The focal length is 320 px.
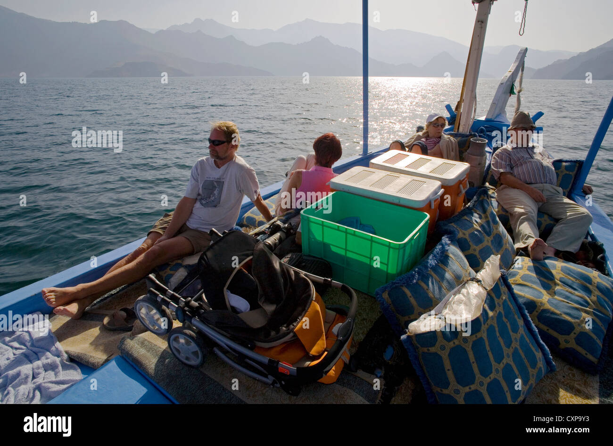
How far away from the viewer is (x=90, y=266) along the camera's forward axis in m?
3.19

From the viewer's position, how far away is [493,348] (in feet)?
5.56

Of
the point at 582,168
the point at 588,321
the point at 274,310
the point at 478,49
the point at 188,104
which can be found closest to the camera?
the point at 274,310

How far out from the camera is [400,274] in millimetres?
2213

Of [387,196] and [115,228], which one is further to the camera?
[115,228]

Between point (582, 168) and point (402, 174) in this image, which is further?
point (582, 168)

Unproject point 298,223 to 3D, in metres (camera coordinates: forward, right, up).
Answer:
(3.06, -0.08, -0.01)

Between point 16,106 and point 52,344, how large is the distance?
104 ft

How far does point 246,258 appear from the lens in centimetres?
195

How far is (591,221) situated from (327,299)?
9.81 ft

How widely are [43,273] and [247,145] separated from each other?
9758 millimetres

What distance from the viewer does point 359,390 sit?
1881 mm

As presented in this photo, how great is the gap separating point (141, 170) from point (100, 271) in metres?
8.52

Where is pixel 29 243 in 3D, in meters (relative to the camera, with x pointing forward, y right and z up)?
(6.33, -5.54, -0.42)

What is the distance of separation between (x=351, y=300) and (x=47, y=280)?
9.44 feet

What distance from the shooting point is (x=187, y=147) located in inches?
532

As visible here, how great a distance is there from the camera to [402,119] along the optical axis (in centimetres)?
2270

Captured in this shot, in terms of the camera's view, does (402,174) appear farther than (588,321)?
Yes

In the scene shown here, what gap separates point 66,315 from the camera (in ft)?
9.08

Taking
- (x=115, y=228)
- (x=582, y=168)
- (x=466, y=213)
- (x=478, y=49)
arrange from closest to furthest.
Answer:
(x=466, y=213)
(x=582, y=168)
(x=478, y=49)
(x=115, y=228)

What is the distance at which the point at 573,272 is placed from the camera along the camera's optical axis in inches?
98.6

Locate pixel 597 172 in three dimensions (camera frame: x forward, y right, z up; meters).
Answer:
(10.16, 9.34, 1.63)

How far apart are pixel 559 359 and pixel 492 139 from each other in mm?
5071
